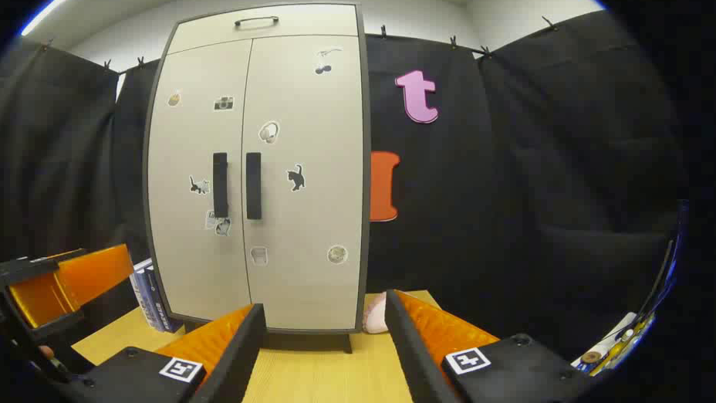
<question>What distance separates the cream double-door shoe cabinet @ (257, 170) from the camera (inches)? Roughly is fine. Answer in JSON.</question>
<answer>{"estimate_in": 18}</answer>
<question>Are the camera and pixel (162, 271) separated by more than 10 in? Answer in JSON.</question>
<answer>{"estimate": true}</answer>
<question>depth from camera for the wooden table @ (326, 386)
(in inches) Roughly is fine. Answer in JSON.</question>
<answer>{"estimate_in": 18}</answer>
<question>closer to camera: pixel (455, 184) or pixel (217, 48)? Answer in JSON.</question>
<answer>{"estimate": "pixel (217, 48)"}</answer>
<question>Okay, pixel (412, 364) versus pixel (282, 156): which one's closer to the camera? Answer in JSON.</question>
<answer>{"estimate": "pixel (412, 364)"}</answer>
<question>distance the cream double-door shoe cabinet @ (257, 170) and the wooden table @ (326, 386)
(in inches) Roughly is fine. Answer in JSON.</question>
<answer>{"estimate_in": 24}</answer>
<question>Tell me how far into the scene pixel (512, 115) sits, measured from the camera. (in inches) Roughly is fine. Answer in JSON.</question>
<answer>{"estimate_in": 39}</answer>
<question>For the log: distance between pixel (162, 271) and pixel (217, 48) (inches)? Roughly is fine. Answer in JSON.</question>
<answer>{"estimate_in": 27}</answer>
